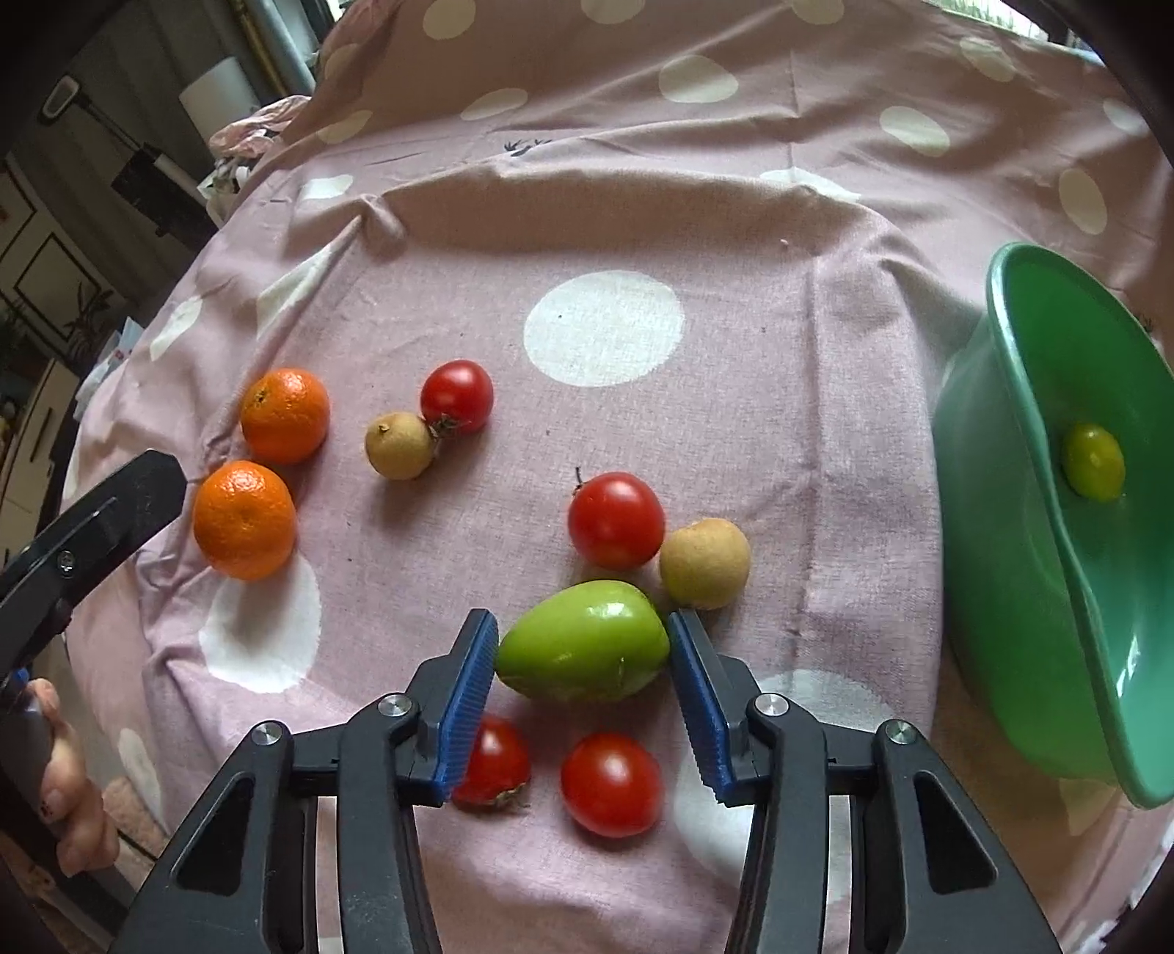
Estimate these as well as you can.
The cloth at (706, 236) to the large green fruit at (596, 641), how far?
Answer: ~18.6 centimetres
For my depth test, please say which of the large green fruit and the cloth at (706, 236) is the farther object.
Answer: The cloth
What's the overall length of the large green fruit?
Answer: ~4.3 centimetres
